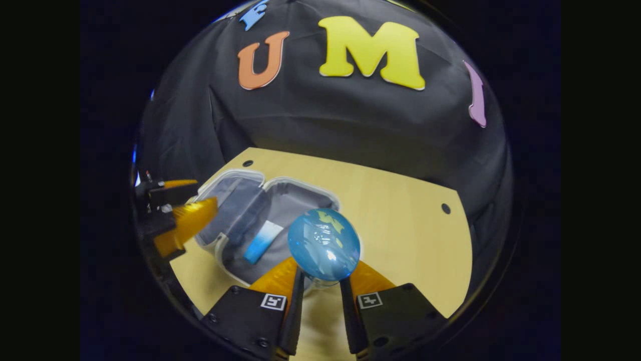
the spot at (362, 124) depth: 0.530 m
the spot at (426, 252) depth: 0.327 m
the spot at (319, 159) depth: 0.662 m
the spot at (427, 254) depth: 0.320 m
